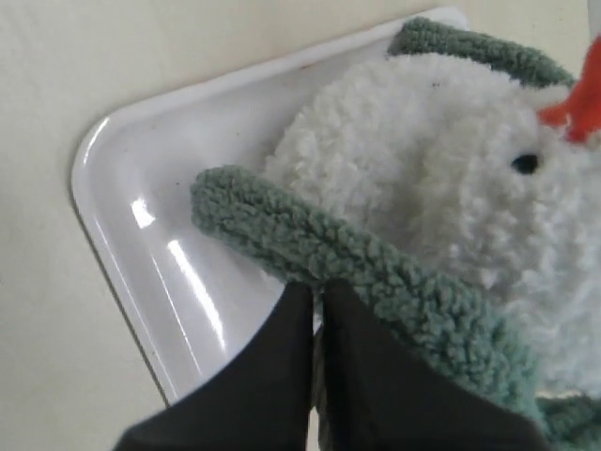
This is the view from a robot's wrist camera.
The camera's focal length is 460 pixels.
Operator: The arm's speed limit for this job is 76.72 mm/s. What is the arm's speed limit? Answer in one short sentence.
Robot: The arm's speed limit is 76.72 mm/s.
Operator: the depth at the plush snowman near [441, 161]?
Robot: About 14.8 cm
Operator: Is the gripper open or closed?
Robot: The gripper looks nearly closed.
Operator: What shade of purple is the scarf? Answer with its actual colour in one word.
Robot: Green
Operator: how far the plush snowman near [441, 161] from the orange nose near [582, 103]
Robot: About 4.1 cm
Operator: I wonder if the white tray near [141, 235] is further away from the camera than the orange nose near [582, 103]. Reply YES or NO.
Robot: YES
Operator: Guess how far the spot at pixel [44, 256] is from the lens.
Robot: About 19.5 cm
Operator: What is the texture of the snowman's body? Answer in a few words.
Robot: Soft, fluffy and bumpy
